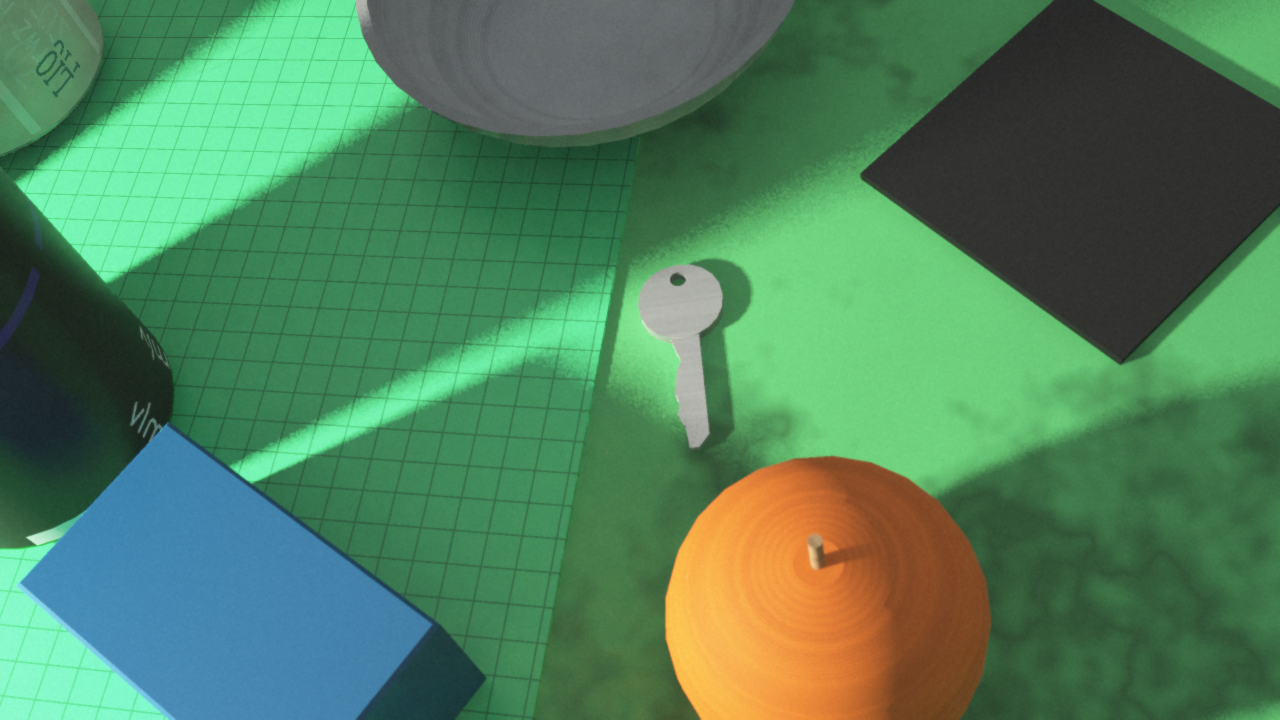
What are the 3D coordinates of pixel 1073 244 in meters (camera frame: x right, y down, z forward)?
(0.101, -0.027, 0.331)

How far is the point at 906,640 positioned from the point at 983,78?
0.170 meters

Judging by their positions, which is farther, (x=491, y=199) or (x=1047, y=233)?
(x=491, y=199)

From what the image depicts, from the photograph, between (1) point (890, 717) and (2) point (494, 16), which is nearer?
(1) point (890, 717)

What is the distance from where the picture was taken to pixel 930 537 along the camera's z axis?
0.829 ft

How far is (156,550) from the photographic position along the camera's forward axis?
0.289m

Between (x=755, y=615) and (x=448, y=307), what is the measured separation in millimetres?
137

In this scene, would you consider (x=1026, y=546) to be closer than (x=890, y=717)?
No

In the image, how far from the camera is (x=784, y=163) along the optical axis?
0.358 metres

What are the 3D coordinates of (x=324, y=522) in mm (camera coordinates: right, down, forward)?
(-73, 37, 328)

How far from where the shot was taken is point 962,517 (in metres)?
0.306

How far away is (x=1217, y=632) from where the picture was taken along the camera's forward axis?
0.285 meters

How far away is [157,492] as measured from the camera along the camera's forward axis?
0.296m

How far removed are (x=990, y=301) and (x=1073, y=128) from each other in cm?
5.2

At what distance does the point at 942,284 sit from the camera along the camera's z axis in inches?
13.16

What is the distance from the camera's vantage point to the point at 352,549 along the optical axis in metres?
0.323

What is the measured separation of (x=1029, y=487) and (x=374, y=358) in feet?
0.514
